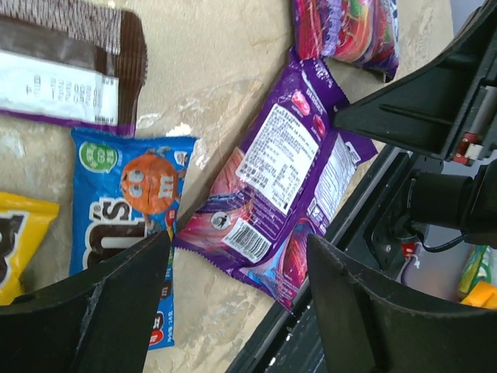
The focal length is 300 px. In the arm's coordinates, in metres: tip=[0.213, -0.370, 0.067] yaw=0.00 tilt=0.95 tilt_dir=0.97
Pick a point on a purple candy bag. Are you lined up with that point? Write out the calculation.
Purple candy bag: pixel (252, 225)
Going straight down, the gripper lands at: (201, 226)
Offset right in the image ≈ 0.032 m
Offset up in the image ≈ -0.003 m
Image right, in the arm's axes = (cos(yaw), sin(yaw)) = (cos(0.00), sin(0.00)) = (1.000, 0.000)
Image up, in the arm's axes = (-sin(yaw), cos(yaw)) = (0.000, 1.000)
Move = offset right · image right + offset up · image up = 0.032 · (1.000, 0.000) + (-0.003) · (0.000, 1.000) = (0.032, -0.003) m
Target = tip + move = (0.213, -0.370) + (0.032, -0.003) = (0.245, -0.373) m
Length of the move = √(0.032² + (-0.003)²) = 0.032 m
Lined up (within 0.02 m)? 0.032 ≥ 0.02, so no
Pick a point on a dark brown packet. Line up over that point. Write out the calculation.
Dark brown packet: pixel (111, 36)
Going straight down, the gripper lands at: (201, 226)
Offset right in the image ≈ -0.045 m
Offset up in the image ≈ 0.096 m
Image right, in the arm's axes = (cos(yaw), sin(yaw)) = (cos(0.00), sin(0.00)) = (1.000, 0.000)
Image up, in the arm's axes = (-sin(yaw), cos(yaw)) = (0.000, 1.000)
Move = offset right · image right + offset up · image up = -0.045 · (1.000, 0.000) + 0.096 · (0.000, 1.000) = (-0.045, 0.096) m
Target = tip + move = (0.213, -0.370) + (-0.045, 0.096) = (0.168, -0.274) m
Length of the move = √((-0.045)² + 0.096²) = 0.106 m
Already lined up (within 0.02 m)? 0.106 ≥ 0.02, so no
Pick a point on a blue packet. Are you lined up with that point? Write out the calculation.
Blue packet: pixel (128, 179)
Going straight down, the gripper lands at: (201, 226)
Offset right in the image ≈ -0.040 m
Offset up in the image ≈ 0.029 m
Image right, in the arm's axes = (cos(yaw), sin(yaw)) = (cos(0.00), sin(0.00)) = (1.000, 0.000)
Image up, in the arm's axes = (-sin(yaw), cos(yaw)) = (0.000, 1.000)
Move = offset right · image right + offset up · image up = -0.040 · (1.000, 0.000) + 0.029 · (0.000, 1.000) = (-0.040, 0.029) m
Target = tip + move = (0.213, -0.370) + (-0.040, 0.029) = (0.173, -0.341) m
Length of the move = √((-0.040)² + 0.029²) = 0.049 m
Lined up (within 0.02 m)? 0.049 ≥ 0.02, so no
